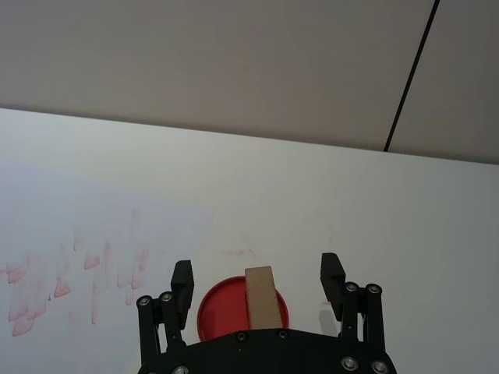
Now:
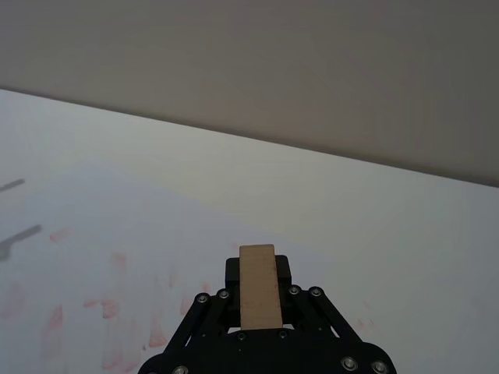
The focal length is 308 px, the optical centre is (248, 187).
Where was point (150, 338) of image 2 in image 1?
[54, 291]
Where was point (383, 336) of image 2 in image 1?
[253, 259]
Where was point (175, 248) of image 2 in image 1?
[80, 221]
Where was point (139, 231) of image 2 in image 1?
[45, 211]
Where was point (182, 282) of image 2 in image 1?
[85, 245]
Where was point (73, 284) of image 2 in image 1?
out of view
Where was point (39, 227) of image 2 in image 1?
out of view
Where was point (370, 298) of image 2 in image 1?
[246, 236]
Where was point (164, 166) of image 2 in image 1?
[69, 156]
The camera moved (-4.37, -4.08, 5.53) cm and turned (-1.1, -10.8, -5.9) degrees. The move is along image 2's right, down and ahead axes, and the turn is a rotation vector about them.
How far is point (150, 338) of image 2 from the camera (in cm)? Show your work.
In image 1: (54, 291)
Lens distortion: small
Without the rotation = (54, 291) rotated by (1.1, 10.8, 5.9) degrees = (120, 259)
Shift in y = 259 - 338 = -79 px
Pixels from centre = 259 - 187 = 72 px
Depth = (focal length * move down - pixels from centre * move ahead) / shift = (308 * (-4.08) - 72 * 5.53) / (-79) = (-1256.64 - 398.16) / (-79) = -1654.8 / (-79) = 20.9 cm
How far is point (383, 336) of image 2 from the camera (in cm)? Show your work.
In image 1: (253, 259)
Lens distortion: small
Without the rotation = (253, 259) rotated by (1.1, 10.8, 5.9) degrees = (304, 257)
Shift in x = 304 - 383 = -79 px
Pixels from centre = 304 - 248 = 56 px
Depth = (focal length * move right - pixels from centre * move ahead) / shift = (308 * (-4.37) - 56 * 5.53) / (-79) = (-1345.96 - 309.68) / (-79) = -1655.64 / (-79) = 21.0 cm
